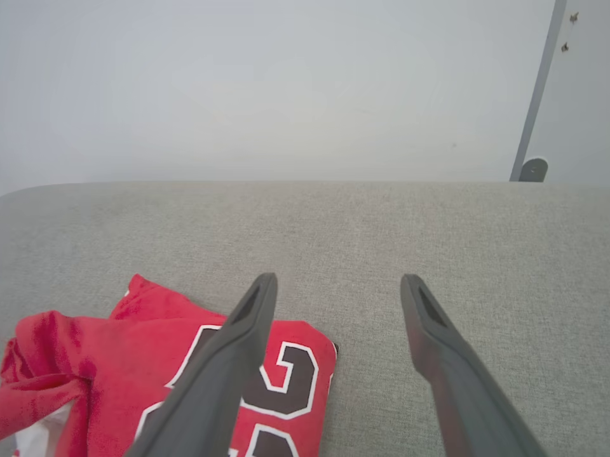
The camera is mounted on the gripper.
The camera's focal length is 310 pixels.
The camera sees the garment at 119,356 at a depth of twenty centimetres.
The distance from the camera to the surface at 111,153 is seventy-five centimetres.
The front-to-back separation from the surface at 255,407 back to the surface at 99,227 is twenty-four centimetres.
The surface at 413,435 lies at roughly seventeen centimetres from the camera.
